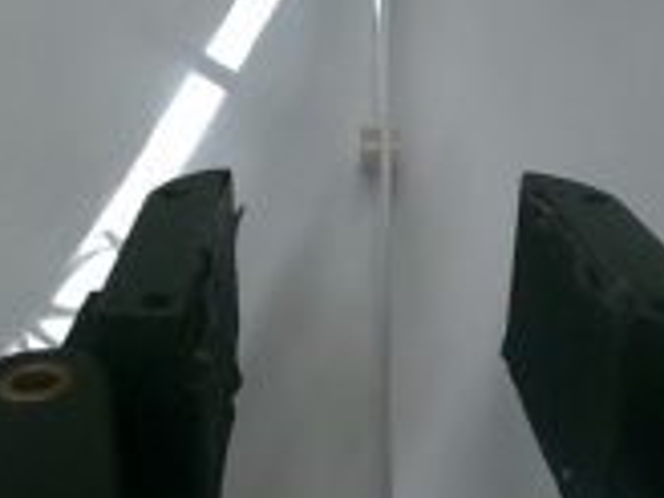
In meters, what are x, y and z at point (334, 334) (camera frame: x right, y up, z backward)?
(0.000, -0.013, -0.135)

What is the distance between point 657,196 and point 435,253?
0.118 feet

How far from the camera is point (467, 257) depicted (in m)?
0.137

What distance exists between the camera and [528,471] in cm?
13.2

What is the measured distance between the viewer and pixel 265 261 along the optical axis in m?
0.136

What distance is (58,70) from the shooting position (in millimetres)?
140

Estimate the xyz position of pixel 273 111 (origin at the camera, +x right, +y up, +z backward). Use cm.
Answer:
(-0.9, 2.2, -14.0)

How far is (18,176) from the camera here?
0.138m

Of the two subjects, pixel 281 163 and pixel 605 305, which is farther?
pixel 281 163

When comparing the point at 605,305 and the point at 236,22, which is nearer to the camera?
the point at 605,305

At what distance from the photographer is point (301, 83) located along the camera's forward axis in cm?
14.0

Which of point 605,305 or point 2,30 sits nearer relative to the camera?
point 605,305

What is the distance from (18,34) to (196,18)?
0.095 feet

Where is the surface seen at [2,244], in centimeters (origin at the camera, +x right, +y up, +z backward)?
(-5.2, 0.1, -13.6)

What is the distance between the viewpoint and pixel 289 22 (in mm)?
142

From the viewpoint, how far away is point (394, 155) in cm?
13.9

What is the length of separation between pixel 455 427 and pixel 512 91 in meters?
0.053

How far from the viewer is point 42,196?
137 mm

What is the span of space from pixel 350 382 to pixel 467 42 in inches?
2.25
